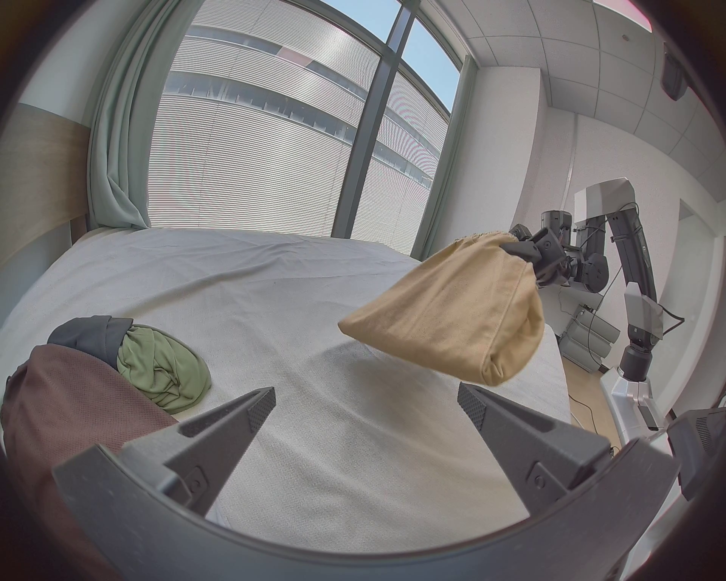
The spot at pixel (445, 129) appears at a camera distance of 65.1in.
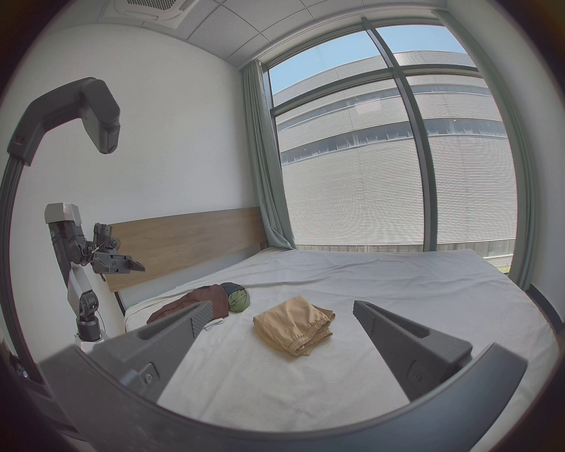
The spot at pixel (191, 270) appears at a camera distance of 40.4in.
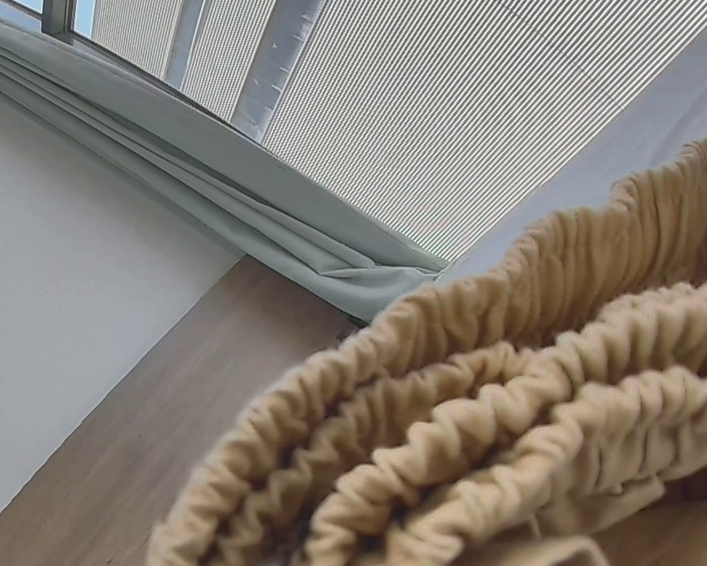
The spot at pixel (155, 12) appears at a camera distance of 43.6in.
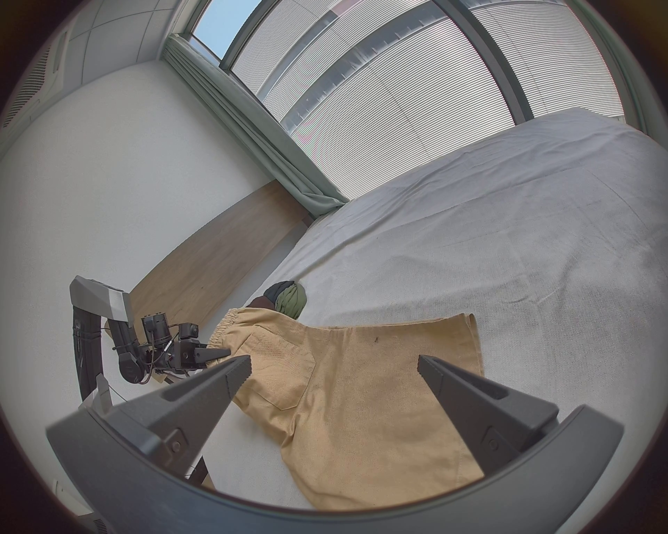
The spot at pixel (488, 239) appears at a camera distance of 9.8in.
